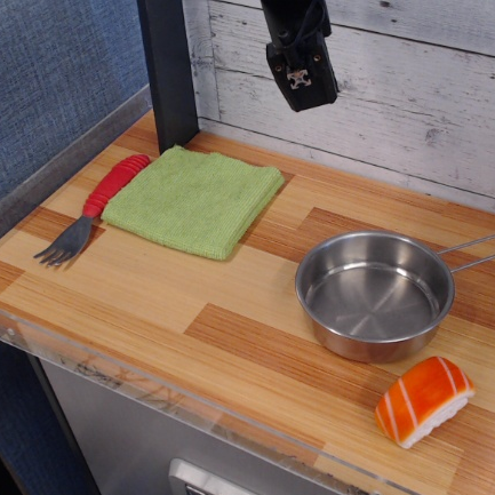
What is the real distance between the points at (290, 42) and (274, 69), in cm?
2.7
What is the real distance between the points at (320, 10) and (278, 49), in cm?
9.1
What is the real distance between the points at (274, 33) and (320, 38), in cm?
2.7
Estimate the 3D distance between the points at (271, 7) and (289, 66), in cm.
3.1
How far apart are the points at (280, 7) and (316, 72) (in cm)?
3.7
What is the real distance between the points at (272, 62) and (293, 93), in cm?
2.7
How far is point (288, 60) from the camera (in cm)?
34.8
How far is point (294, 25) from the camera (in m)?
0.339
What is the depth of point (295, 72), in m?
0.352
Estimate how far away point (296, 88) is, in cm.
38.4
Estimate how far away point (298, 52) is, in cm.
35.2
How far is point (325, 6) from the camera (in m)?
0.410
